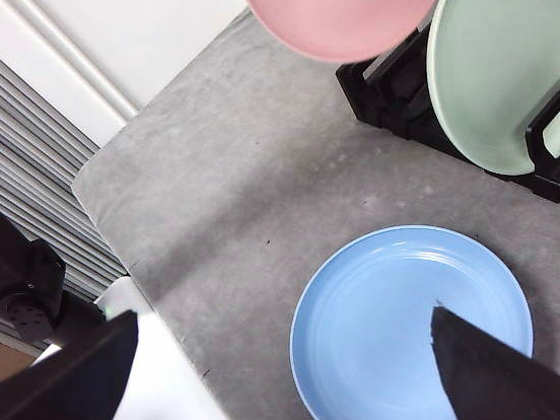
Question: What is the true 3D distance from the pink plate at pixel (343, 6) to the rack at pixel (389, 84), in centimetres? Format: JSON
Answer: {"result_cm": 14.3}

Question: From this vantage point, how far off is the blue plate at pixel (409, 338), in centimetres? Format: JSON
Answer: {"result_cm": 38.7}

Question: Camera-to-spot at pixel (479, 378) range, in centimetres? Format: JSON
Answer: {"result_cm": 9.6}

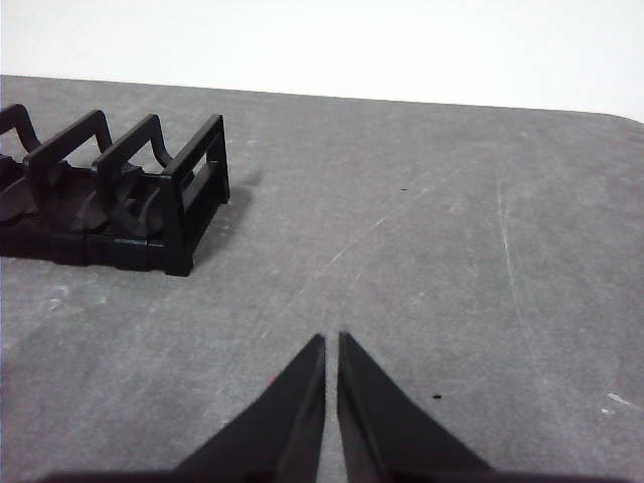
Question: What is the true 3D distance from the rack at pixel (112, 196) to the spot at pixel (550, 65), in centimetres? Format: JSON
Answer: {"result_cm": 62.2}

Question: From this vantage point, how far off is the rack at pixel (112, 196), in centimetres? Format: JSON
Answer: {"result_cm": 30.9}

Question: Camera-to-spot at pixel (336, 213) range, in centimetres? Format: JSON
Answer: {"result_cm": 40.7}

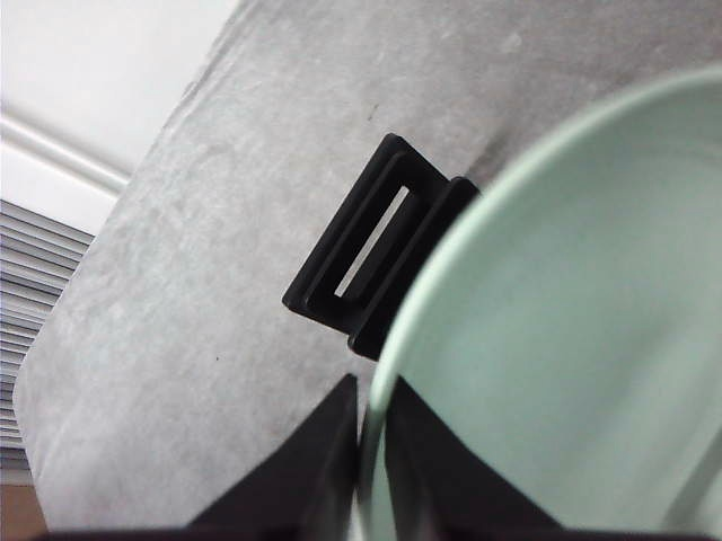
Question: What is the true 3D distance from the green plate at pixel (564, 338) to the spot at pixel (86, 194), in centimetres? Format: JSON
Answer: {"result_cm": 138.7}

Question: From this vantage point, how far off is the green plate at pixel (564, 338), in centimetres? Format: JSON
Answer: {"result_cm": 14.7}

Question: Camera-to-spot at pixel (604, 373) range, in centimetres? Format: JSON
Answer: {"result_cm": 15.7}

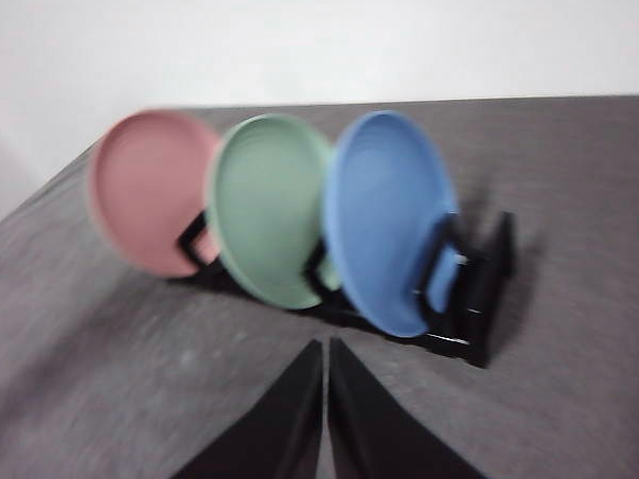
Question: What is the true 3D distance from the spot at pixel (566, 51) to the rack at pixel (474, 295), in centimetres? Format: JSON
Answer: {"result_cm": 43.2}

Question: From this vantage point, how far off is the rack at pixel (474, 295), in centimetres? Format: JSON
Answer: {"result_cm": 38.2}

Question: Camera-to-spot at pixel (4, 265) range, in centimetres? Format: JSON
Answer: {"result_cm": 75.4}

